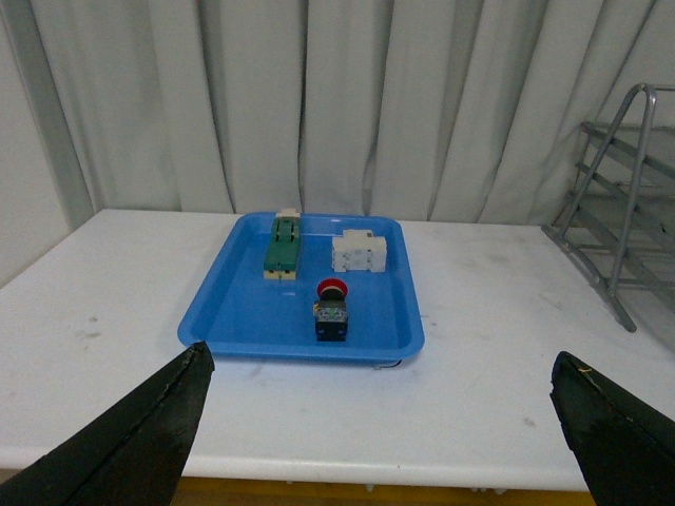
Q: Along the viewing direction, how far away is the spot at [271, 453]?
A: 36.4cm
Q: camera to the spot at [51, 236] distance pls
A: 65.9cm
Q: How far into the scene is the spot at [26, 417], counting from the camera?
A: 39.0cm
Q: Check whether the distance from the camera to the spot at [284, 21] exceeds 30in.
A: no
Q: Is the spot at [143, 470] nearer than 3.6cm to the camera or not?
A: no
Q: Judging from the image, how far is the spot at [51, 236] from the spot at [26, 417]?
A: 36.5cm
